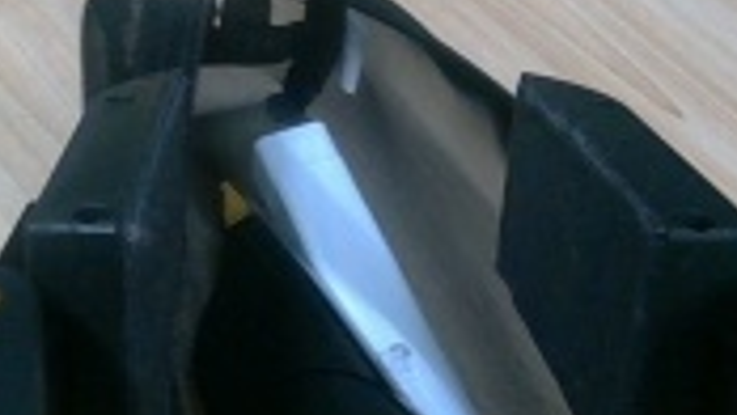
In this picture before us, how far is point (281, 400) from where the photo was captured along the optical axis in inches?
7.61

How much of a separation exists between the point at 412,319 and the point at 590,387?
0.13 meters

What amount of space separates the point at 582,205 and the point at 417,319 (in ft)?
0.42

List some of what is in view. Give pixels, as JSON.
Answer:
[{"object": "black pouch", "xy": [434, 163]}]

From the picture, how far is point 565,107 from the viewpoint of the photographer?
0.10 meters

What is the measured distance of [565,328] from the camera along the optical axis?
0.09 m

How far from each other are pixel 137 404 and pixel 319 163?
0.15m

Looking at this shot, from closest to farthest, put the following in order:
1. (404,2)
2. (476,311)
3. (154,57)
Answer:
(154,57) < (476,311) < (404,2)

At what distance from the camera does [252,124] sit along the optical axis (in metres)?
0.23

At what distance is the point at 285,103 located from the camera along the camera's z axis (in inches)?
9.39

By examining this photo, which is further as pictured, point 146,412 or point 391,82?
point 391,82

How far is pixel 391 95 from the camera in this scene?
0.23 metres

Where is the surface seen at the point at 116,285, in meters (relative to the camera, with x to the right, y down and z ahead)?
(-0.020, 0.006, 0.073)

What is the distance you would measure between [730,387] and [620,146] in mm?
23

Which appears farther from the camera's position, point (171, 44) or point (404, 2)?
point (404, 2)

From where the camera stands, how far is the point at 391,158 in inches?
9.13

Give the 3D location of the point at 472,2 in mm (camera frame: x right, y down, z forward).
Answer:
(33, -68, 302)

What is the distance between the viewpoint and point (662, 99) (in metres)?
0.29
